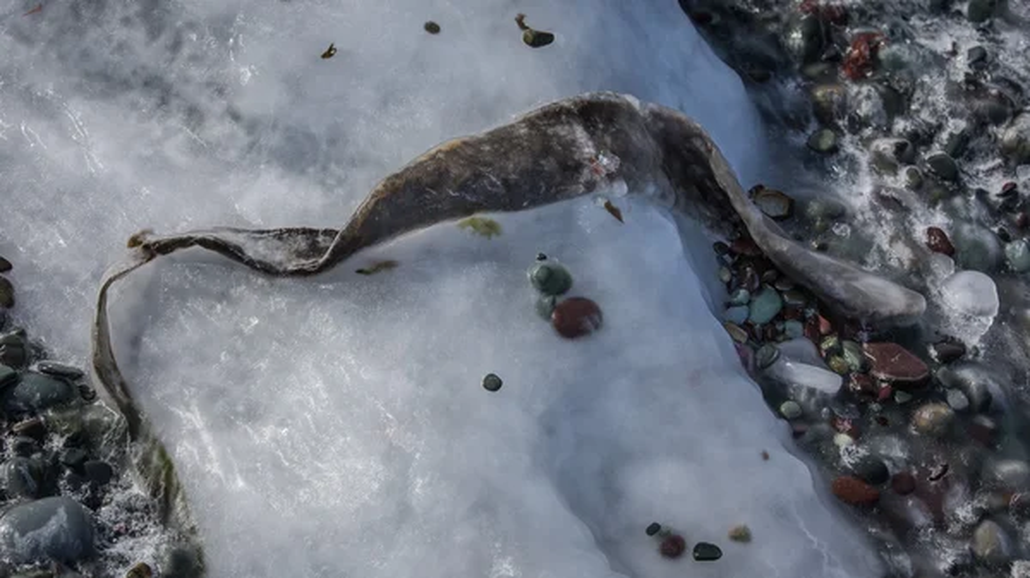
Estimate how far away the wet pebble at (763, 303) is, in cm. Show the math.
Opposite edges: (766, 286), (765, 323)
Actual size ≈ 15.5 cm
Size in pixels = √((766 - 765)² + (323 - 286)²) = 37 px
Focal length ≈ 970 px
Depth = focal length × actual size / size in pixels = 970 × 15.5 / 37 = 406.4 cm
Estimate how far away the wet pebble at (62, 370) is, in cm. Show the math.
Opposite edges: (35, 364), (84, 375)
Actual size ≈ 19.3 cm
Size in pixels = √((84 - 35)² + (375 - 364)²) = 50 px
Depth = focal length × actual size / size in pixels = 970 × 19.3 / 50 = 374.4 cm
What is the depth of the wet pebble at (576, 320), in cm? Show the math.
Opposite edges: (551, 318), (602, 318)
Actual size ≈ 18.8 cm
Size in pixels = 602 - 551 = 51 px
Depth = focal length × actual size / size in pixels = 970 × 18.8 / 51 = 357.6 cm
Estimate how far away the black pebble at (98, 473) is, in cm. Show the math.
Opposite edges: (83, 472), (113, 472)
Actual size ≈ 11.0 cm
Size in pixels = 113 - 83 = 30 px
Depth = focal length × actual size / size in pixels = 970 × 11.0 / 30 = 355.7 cm
